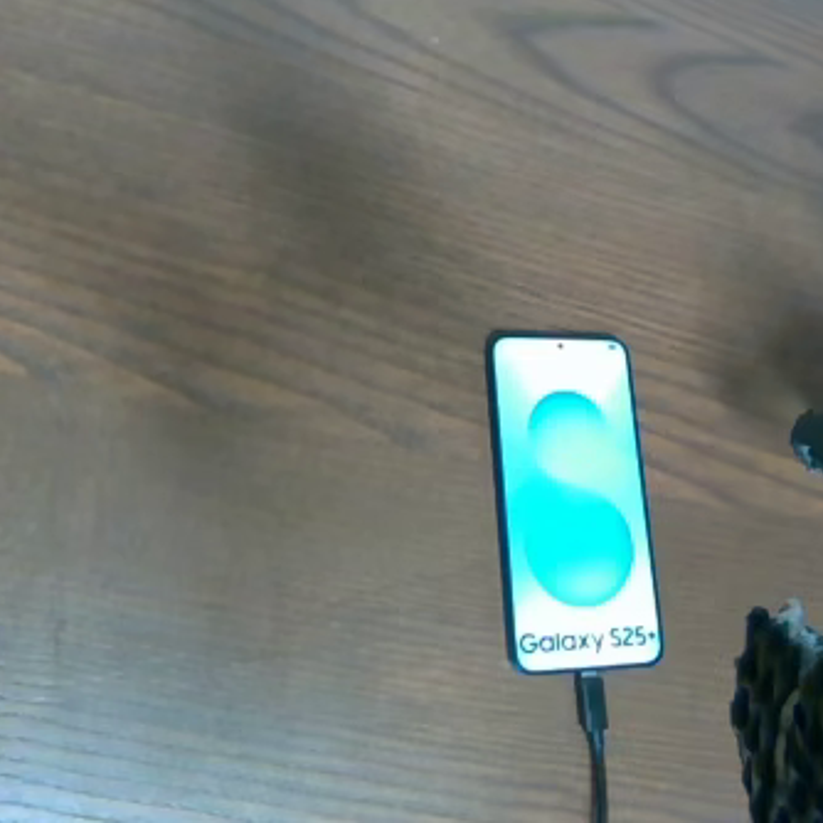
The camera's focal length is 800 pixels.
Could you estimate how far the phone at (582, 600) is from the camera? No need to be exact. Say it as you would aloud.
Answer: Thirty-seven centimetres
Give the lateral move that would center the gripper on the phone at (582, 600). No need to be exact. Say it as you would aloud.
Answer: Right: ten centimetres
